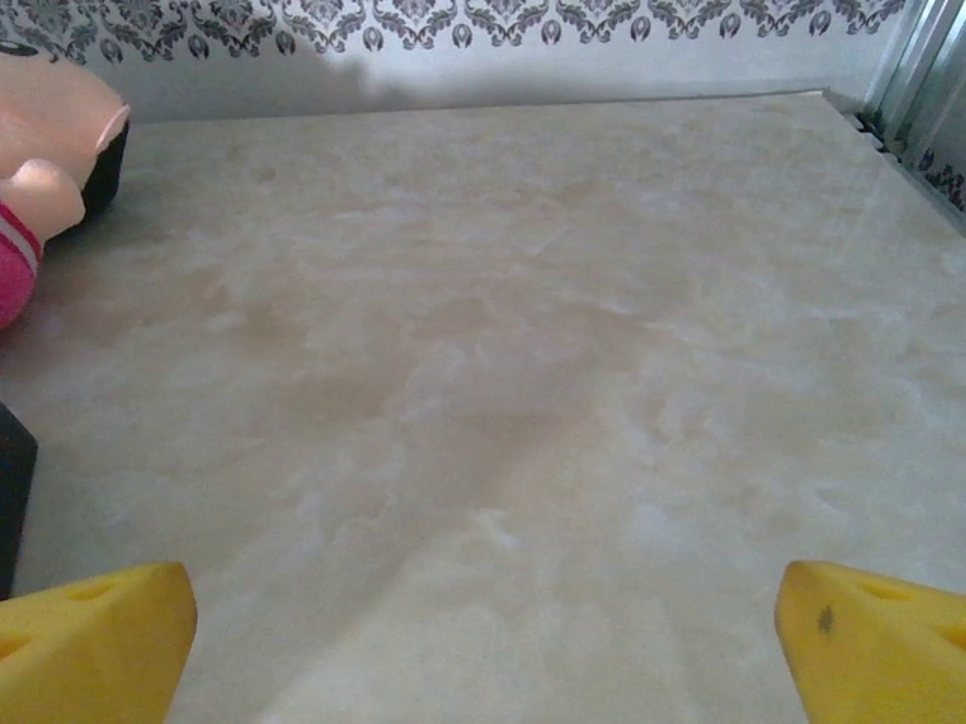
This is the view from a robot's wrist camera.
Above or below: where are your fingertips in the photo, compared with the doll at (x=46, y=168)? below
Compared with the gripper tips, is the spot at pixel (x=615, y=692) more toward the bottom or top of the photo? bottom
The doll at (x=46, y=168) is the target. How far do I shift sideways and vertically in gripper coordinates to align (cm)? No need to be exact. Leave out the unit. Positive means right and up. [-19, 4]
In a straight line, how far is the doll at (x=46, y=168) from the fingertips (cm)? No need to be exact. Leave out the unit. 27
